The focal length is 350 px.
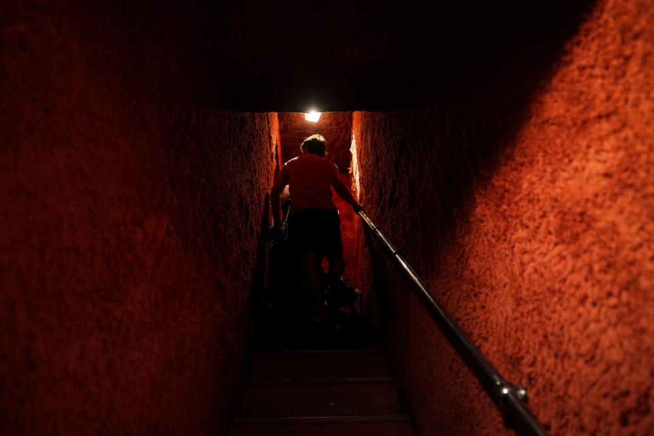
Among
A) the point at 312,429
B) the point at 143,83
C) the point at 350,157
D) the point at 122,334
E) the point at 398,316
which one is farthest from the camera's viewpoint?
the point at 350,157

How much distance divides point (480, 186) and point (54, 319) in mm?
1015

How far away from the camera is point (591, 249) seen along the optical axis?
0.60m

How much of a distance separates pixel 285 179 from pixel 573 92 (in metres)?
2.14

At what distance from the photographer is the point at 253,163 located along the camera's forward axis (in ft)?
8.73

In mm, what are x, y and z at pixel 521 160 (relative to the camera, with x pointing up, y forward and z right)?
(132, 808, 447)

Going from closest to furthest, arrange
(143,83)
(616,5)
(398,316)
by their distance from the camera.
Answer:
(616,5), (143,83), (398,316)

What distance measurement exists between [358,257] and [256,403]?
246 cm

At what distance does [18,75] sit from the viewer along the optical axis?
0.51 m

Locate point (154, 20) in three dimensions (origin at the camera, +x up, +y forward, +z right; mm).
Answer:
(538, 959, -469)

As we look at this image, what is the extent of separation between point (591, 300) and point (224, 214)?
144 centimetres

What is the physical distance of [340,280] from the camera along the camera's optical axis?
272 centimetres

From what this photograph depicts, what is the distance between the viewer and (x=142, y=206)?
85 centimetres

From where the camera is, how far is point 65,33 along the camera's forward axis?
2.00ft

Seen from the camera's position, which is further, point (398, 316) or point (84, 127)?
point (398, 316)

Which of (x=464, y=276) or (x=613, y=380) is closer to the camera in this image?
(x=613, y=380)

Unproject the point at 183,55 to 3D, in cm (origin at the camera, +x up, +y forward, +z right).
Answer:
(53, 114, -46)

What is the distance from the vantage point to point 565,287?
0.66m

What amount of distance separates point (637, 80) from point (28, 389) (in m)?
0.99

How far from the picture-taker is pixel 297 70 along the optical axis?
1.34 meters

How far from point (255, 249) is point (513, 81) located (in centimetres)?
206

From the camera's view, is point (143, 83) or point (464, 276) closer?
point (143, 83)

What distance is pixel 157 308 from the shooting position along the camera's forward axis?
2.97ft
